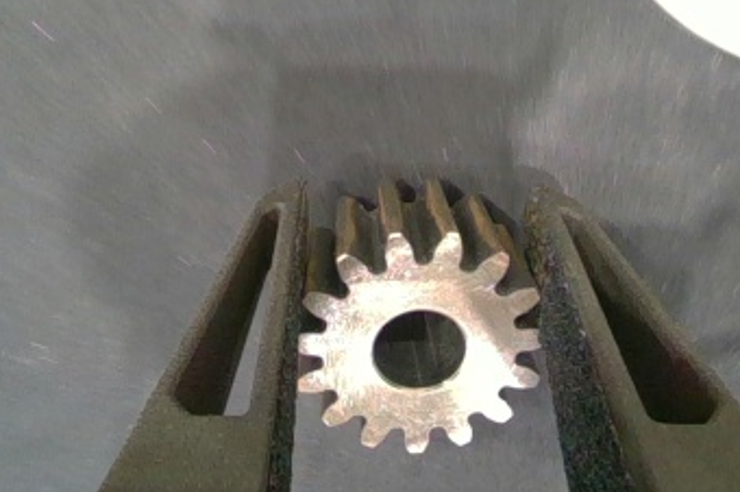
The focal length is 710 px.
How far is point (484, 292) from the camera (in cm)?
12.0
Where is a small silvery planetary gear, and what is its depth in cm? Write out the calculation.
Position in the image: (421, 345)
Edges: (418, 199), (418, 451)
Span in pixels = 451 - 199 = 252 px
Physical span ≈ 4.8 cm
Distance from the camera = focal length * physical span / span in pixels = 710 * 4.8 / 252 = 13.5 cm
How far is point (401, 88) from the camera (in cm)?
13.1
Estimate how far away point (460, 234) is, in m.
0.128
